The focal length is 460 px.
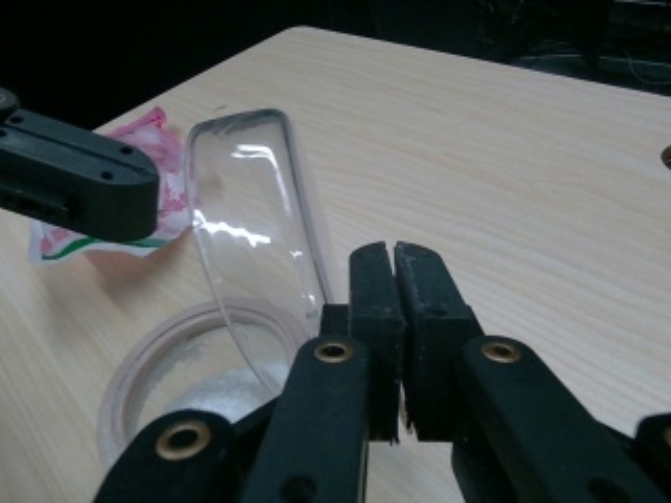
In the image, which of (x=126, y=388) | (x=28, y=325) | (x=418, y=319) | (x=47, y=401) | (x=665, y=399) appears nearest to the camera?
(x=418, y=319)

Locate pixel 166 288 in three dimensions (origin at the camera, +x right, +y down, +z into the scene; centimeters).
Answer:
(-12.2, 2.7, 33.4)

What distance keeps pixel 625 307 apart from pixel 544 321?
4.7 centimetres

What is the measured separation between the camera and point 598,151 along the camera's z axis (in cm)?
35.4

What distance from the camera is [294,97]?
0.510 meters

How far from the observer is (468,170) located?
0.366 m

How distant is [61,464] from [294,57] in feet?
1.663

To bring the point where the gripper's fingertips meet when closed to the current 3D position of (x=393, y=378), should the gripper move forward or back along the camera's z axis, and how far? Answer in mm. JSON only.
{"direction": "back", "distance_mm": 34}

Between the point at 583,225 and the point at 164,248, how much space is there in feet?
1.021

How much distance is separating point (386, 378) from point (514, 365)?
22 mm

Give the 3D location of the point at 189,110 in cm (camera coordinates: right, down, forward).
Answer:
(-16.9, -16.4, 53.4)

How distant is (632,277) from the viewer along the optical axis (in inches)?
10.53

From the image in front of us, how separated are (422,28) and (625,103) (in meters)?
1.278

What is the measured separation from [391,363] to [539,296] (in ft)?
0.734

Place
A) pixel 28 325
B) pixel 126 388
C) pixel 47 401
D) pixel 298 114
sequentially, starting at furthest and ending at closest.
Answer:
pixel 298 114
pixel 28 325
pixel 47 401
pixel 126 388

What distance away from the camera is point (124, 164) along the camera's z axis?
12.2 cm

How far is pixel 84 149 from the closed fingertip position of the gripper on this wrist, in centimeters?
8.5

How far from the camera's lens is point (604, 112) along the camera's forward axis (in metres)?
0.389

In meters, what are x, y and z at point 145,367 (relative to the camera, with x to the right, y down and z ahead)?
(-0.073, 0.045, 0.178)

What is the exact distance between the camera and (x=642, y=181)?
0.323 m

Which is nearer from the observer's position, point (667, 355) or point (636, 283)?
point (667, 355)

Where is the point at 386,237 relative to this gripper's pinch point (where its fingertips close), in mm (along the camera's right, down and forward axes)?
(25, -16, 217)

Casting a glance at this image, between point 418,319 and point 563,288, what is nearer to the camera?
point 418,319

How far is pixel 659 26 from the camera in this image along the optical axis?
1647 millimetres

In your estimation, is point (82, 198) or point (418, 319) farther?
point (82, 198)

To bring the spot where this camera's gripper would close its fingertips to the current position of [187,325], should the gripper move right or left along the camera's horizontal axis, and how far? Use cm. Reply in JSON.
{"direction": "left", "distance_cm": 7.2}

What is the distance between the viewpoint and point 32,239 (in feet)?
1.211
